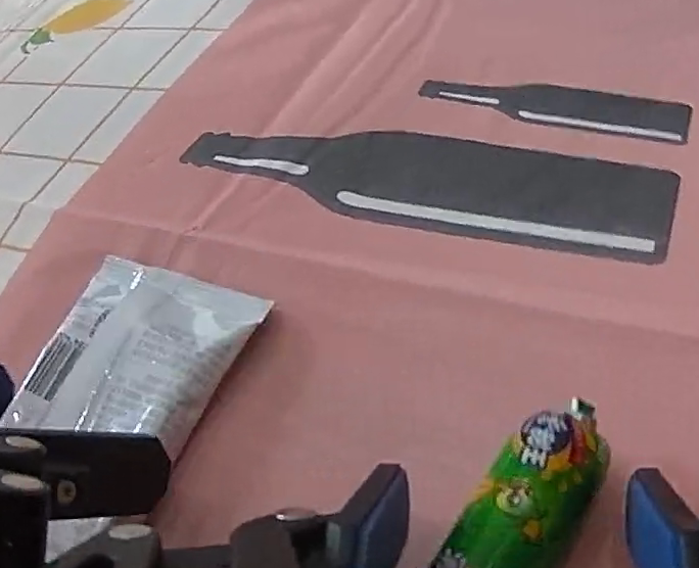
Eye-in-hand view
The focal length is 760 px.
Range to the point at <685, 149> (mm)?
238 mm
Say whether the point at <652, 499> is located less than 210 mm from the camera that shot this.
yes
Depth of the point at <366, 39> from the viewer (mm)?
318 mm
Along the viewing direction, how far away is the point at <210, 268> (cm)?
24.3 cm
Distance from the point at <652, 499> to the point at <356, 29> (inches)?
10.3 in
